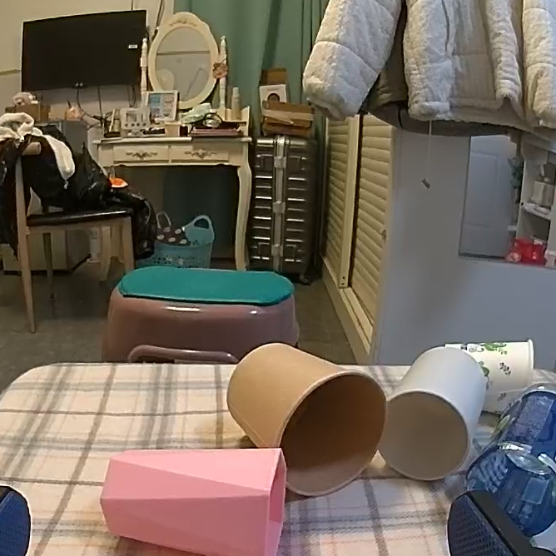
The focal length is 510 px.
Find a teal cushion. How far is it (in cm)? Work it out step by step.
Pixel: (208, 288)
Edges: (120, 281), (292, 290)
Size in pixels = sqrt((292 - 120)^2 + (290 - 281)^2) = 172 px
Physical size: about 30.9 cm
Depth = focal length * physical size / size in pixels = 510 * 30.9 / 172 = 91.6 cm
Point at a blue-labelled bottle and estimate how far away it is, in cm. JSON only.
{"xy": [532, 456], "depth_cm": 25.7}
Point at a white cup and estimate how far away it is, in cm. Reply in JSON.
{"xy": [434, 414], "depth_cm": 32.3}
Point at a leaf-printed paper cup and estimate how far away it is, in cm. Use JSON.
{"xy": [503, 364], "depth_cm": 39.3}
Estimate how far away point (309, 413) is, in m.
0.396
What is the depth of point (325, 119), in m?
2.347
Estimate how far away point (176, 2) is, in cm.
229.0
